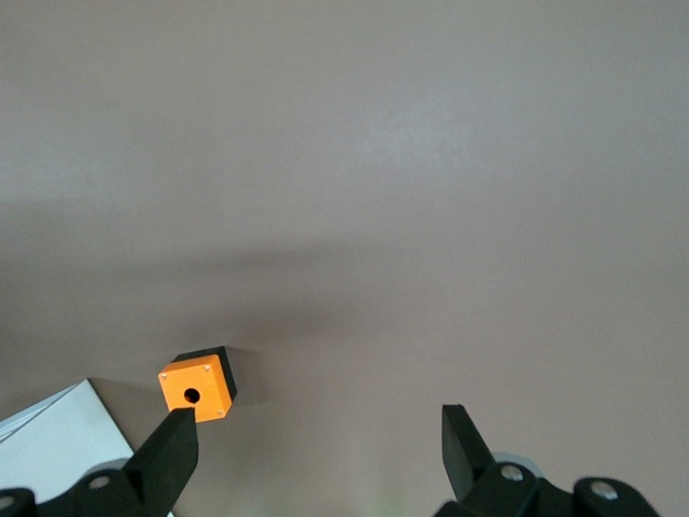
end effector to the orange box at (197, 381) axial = 0.360 m.
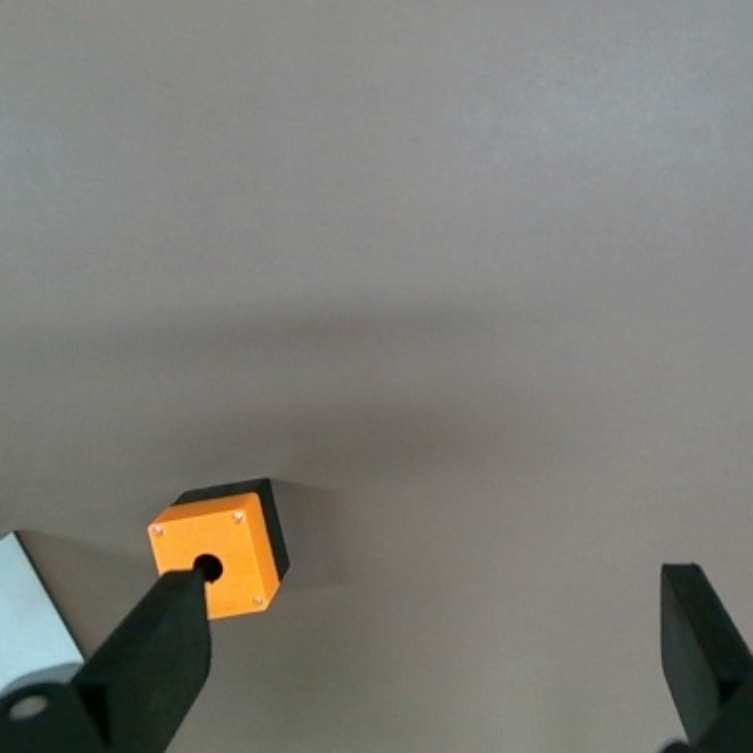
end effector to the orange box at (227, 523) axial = 0.360 m.
